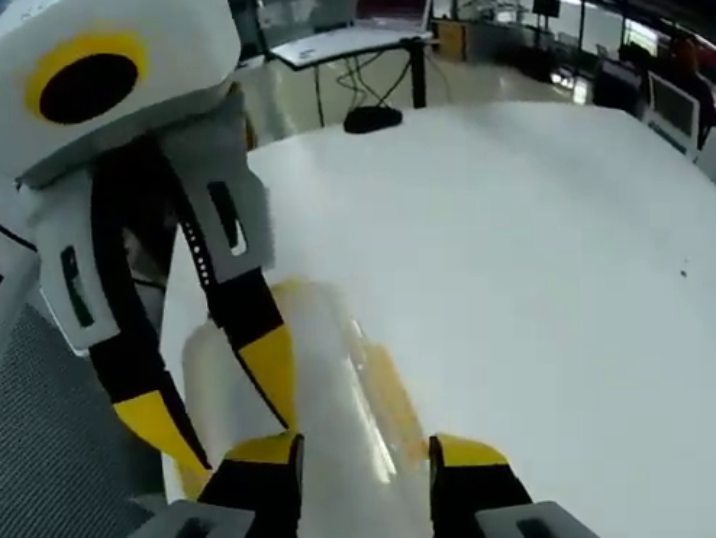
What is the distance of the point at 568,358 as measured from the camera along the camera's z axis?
19.0 cm

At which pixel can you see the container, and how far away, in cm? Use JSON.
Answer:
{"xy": [348, 428], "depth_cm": 18.5}

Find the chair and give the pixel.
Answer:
(44, 443)

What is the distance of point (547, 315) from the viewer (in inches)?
8.58

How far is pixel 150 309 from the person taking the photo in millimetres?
284

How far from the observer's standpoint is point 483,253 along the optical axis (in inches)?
10.61

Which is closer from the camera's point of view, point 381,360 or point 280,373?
point 280,373

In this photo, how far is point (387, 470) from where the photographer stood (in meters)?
0.163

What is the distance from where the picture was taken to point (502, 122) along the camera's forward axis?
1.543ft

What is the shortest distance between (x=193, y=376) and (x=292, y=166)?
1.046ft

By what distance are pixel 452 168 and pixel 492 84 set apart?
11.699 feet

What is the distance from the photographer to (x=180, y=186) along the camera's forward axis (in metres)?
0.086

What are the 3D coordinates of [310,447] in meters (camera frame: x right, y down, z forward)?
(-0.032, 0.118, 0.179)

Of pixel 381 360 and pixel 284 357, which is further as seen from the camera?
pixel 381 360

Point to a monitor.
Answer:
(377, 7)

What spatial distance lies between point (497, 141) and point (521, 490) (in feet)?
1.567

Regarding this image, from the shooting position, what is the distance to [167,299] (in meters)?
0.291

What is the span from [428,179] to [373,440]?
29.6 cm

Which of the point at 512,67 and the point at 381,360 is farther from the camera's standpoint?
the point at 512,67

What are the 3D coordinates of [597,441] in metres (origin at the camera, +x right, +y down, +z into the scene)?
(0.173, 0.117, 0.143)
